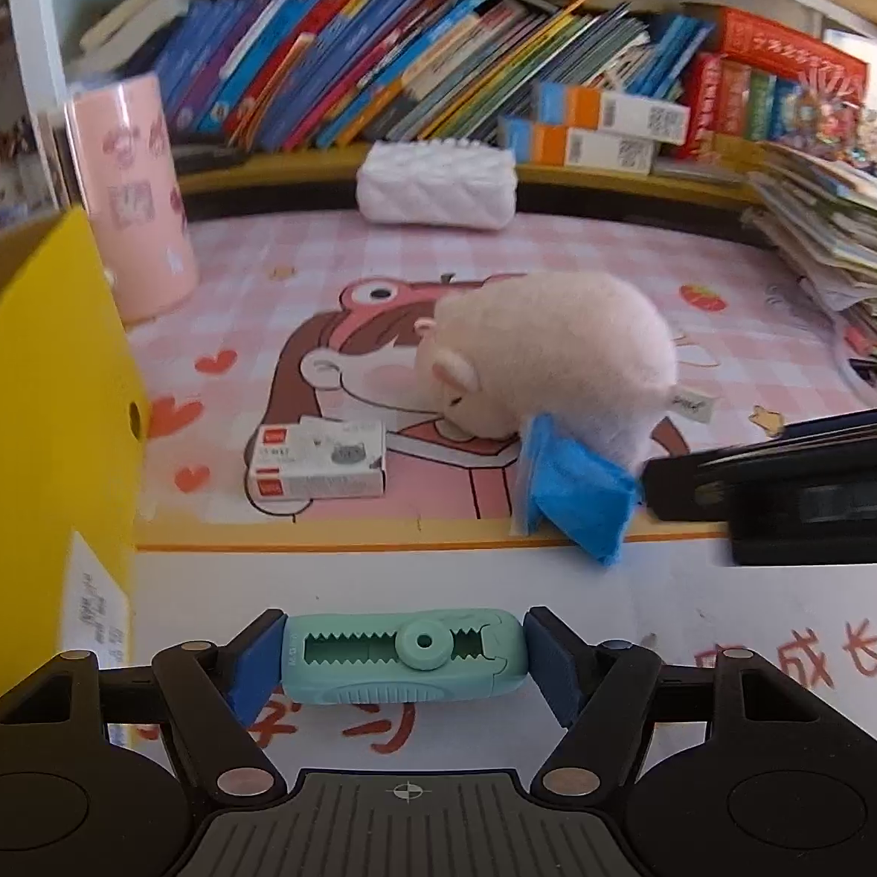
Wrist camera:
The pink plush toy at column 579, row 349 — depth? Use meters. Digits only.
0.190
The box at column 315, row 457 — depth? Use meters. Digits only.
0.218
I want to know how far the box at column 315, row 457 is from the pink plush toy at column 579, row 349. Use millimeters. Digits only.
109
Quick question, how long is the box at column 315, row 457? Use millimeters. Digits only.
54
